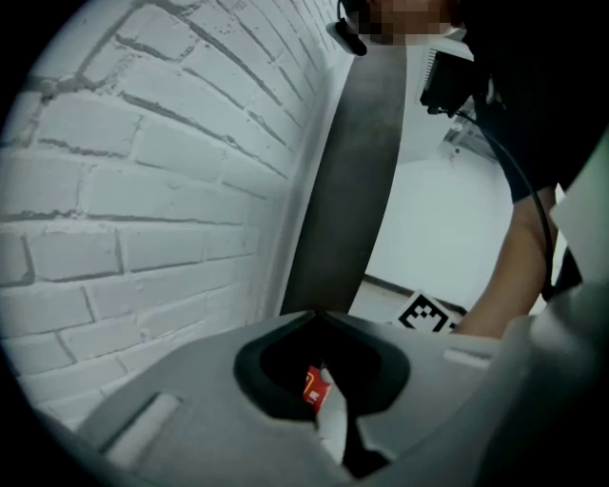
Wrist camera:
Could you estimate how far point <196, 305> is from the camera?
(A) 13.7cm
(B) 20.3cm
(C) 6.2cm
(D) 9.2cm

(B) 20.3cm

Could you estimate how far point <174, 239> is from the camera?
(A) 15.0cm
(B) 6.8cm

(A) 15.0cm

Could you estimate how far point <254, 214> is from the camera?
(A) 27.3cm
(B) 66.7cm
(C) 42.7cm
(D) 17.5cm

(A) 27.3cm

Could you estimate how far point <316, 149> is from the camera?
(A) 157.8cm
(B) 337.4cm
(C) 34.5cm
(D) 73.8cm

(C) 34.5cm

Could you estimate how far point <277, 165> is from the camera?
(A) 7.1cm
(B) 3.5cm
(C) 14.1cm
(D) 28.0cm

(D) 28.0cm

